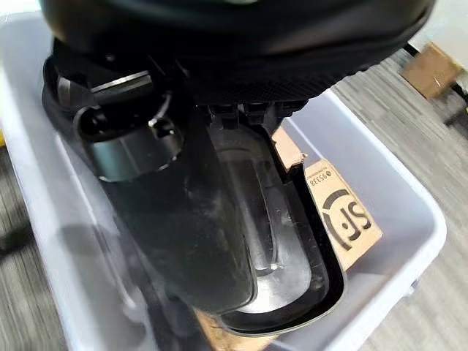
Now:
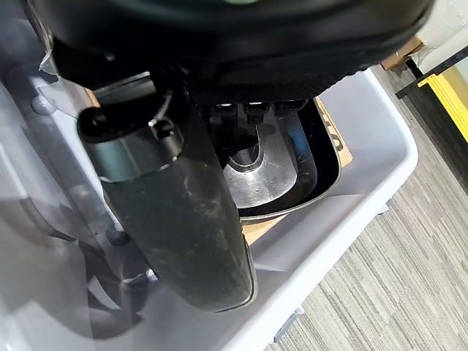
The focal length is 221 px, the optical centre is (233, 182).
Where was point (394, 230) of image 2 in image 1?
[463, 276]
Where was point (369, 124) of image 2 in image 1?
[394, 197]
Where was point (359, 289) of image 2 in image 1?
out of view
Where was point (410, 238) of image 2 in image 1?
out of view
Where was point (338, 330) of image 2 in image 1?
out of view
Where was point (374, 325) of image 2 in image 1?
out of view
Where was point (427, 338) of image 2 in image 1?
out of view
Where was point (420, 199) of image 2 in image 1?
out of view
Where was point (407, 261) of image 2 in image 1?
out of view
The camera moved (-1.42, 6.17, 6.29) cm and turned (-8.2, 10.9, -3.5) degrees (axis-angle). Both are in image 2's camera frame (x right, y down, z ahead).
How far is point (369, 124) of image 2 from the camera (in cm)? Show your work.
Match in image 1: (394, 197)
Lens distortion: small
Corrected for the turn = (394, 197) rotated by (8.2, -10.9, 3.5) degrees = (336, 173)
Disparity in y = 173 − 124 = 49 px
Pixels from centre = 173 − 182 = -9 px
Depth = (focal length × move down − pixels from centre × move ahead) ÷ disparity = (221 × 6.17 − (-9) × 6.29) ÷ 49 = (1363.57 − (-56.61)) ÷ 49 = 1420.18 ÷ 49 = 29.0 cm
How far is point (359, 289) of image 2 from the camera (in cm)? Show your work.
Match in image 1: out of view, so can't triangulate
Depth by eye ≈ 74.7 cm
